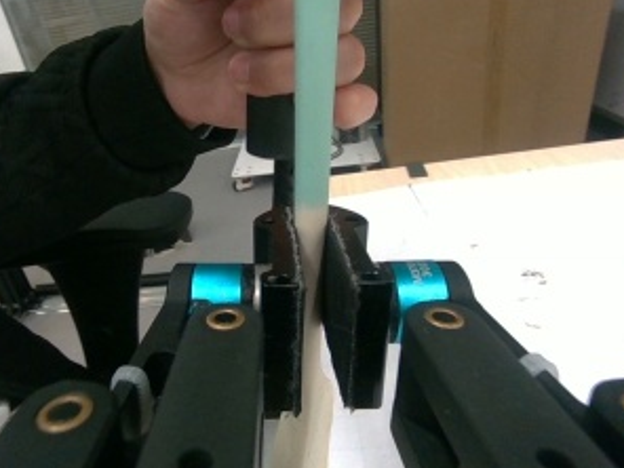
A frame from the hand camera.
[INFO] farther from camera (the spot at pixel (x=498, y=60) vs the spot at pixel (x=622, y=273)): the spot at pixel (x=498, y=60)
[INFO] line length the spot at pixel (x=498, y=60) to the strip at (x=317, y=81): 184.5 centimetres
[INFO] range offset the spot at pixel (x=534, y=346) behind the strip at (x=317, y=81): 20.7 centimetres
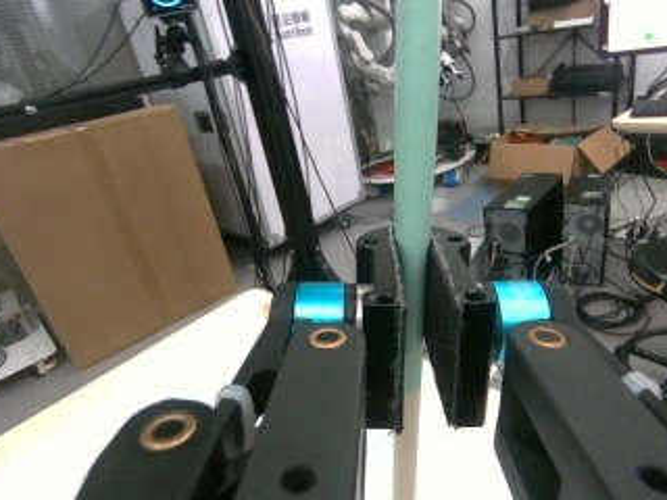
[INFO] farther from camera (the teal handle at (x=417, y=126) vs the spot at pixel (x=457, y=221)): the spot at pixel (x=457, y=221)
[INFO] line length the spot at pixel (x=451, y=23) to the teal handle at (x=417, y=126): 326.7 centimetres
[INFO] range offset the spot at pixel (x=219, y=198) behind the spot at pixel (x=161, y=80): 127.4 centimetres
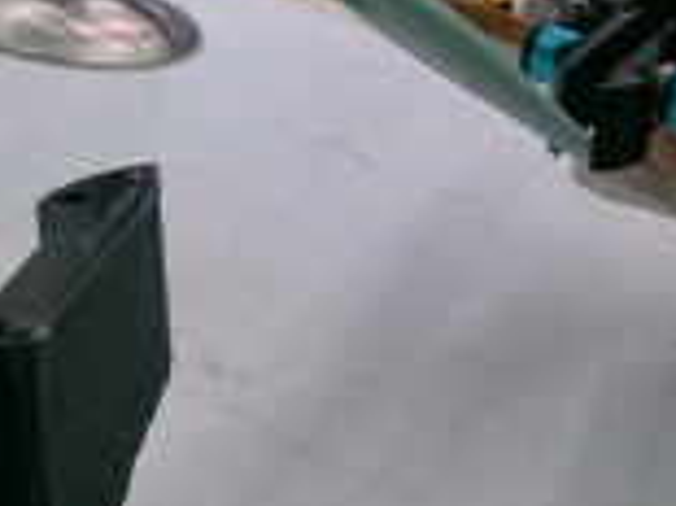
[INFO] farther from camera (the spot at pixel (x=468, y=372) vs the spot at pixel (x=573, y=268)): the spot at pixel (x=573, y=268)
[INFO] line length the spot at pixel (x=468, y=372) to the spot at pixel (x=224, y=298): 9.0 centimetres
[INFO] range offset the spot at pixel (x=425, y=189) behind the spot at pixel (x=303, y=316): 11.3 centimetres
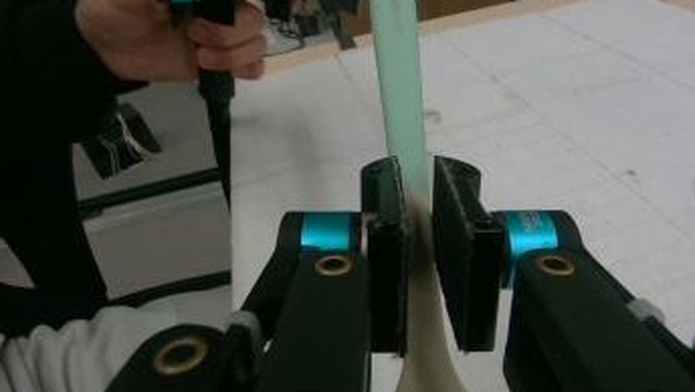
[INFO] farther from camera (the spot at pixel (x=158, y=201) vs the spot at pixel (x=485, y=255)): the spot at pixel (x=158, y=201)
[INFO] line length the spot at pixel (x=1, y=75) to the spot at pixel (x=158, y=201): 115.2 centimetres
